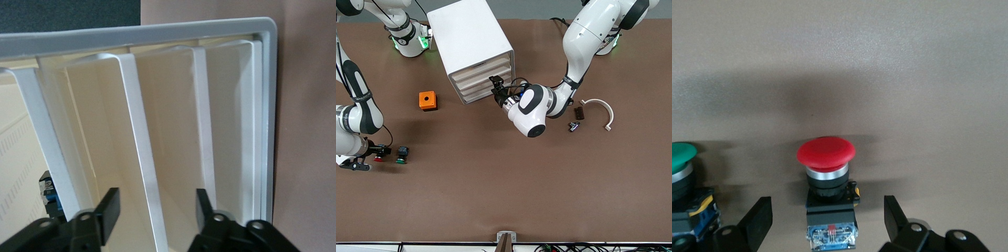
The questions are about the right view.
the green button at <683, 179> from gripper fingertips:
10.2 centimetres
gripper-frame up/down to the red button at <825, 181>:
2.6 centimetres up
